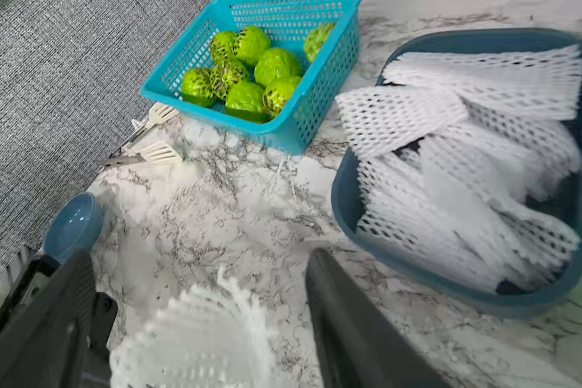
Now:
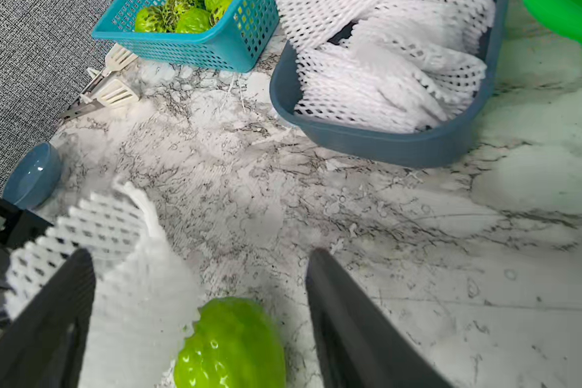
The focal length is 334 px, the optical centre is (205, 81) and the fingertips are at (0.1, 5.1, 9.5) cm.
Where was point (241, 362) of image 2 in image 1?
out of view
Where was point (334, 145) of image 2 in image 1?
[399, 269]
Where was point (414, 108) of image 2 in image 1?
[496, 265]
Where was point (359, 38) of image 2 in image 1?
[431, 166]
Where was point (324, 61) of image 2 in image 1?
[391, 181]
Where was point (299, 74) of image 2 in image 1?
[361, 183]
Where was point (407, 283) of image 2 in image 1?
out of view
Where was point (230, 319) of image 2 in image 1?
out of view
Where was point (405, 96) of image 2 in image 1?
[486, 248]
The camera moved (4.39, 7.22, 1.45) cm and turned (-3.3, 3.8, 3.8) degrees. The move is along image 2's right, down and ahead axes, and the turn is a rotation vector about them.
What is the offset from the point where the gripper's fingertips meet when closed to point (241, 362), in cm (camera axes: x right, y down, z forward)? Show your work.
Match in image 1: out of view, so can't triangulate
Depth by eye ≈ 20.8 cm
Right of the camera ≈ 2.3 cm
Down from the camera ≈ 16.4 cm
From the fingertips = (right, down, depth) - fingertips = (2.3, 16.4, 20.8) - (0.1, 5.1, 9.5) = (2.2, 11.3, 11.3) cm
Would closing now pinch that exact spot? no
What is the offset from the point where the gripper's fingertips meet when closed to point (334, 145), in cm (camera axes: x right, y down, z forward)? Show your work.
Match in image 1: (399, 269)
Lens distortion: small, but non-square pixels can throw off triangulation
Depth by eye ≈ 29.5 cm
Right of the camera ≈ 11.5 cm
Down from the camera ≈ 5.3 cm
From the fingertips = (right, down, depth) - fingertips = (11.5, 5.3, 29.5) - (0.1, 5.1, 9.5) = (11.4, 0.2, 20.0) cm
Would closing now pinch that exact spot? no
